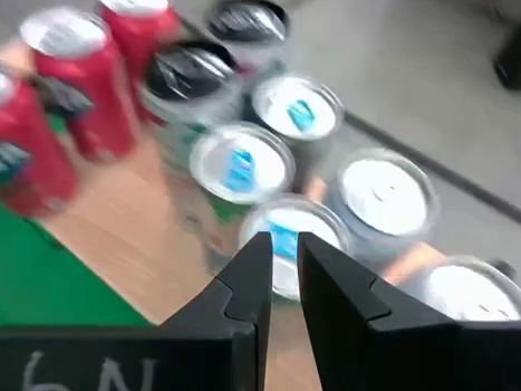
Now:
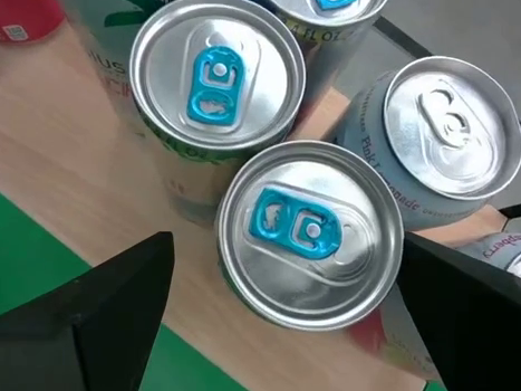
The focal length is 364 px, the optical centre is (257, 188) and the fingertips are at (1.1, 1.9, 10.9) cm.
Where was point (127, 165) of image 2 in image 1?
[172, 243]
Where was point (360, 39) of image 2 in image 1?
[329, 146]
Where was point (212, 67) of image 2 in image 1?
[238, 160]
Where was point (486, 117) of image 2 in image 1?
[409, 184]
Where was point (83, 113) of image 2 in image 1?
[144, 207]
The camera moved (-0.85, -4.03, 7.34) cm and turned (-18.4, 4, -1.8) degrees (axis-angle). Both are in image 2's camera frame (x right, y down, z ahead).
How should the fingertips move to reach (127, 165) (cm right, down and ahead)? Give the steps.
Same point in image 1: (172, 243)
Lens distortion: small
With the camera's turn undone = (172, 243) rotated by (18.4, -4, 1.8) degrees = (144, 122)
Disparity in y = 122 - 165 = -43 px
Pixels from centre = 122 - 188 = -66 px
Depth = (focal length * move down - pixels from centre * move ahead) / disparity = (364 * (-4.03) - (-66) * 7.34) / (-43) = (-1466.92 - (-484.44)) / (-43) = -982.48 / (-43) = 22.8 cm
Right of the camera = (x - centre x) * depth / focal length = (127 - 257) * 22.8 / 364 = -8.1 cm
Down from the camera = (y - centre y) * depth / focal length = (165 - 188) * 22.8 / 364 = -1.4 cm
Offset = (right, down, depth) - fingertips = (-8.1, -1.4, 22.8) - (1.1, 1.9, 10.9) = (-9.2, -3.3, 11.9) cm
If I closed now, would that point be between the fingertips? no
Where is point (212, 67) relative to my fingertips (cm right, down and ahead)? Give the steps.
Same point in image 1: (238, 160)
Lens distortion: small
With the camera's turn undone = (238, 160) rotated by (18.4, -4, 1.8) degrees = (212, 33)
Disparity in y = 33 - 67 = -34 px
Pixels from centre = 33 - 188 = -155 px
Depth = (focal length * move down - pixels from centre * move ahead) / disparity = (364 * (-4.03) - (-155) * 7.34) / (-34) = (-1466.92 - (-1137.7)) / (-34) = -329.22 / (-34) = 9.7 cm
Right of the camera = (x - centre x) * depth / focal length = (212 - 257) * 9.7 / 364 = -1.2 cm
Down from the camera = (y - centre y) * depth / focal length = (67 - 188) * 9.7 / 364 = -3.2 cm
Offset = (right, down, depth) - fingertips = (-1.2, -3.2, 9.7) - (1.1, 1.9, 10.9) = (-2.3, -5.1, -1.2) cm
If I closed now, would that point be between the fingertips? no
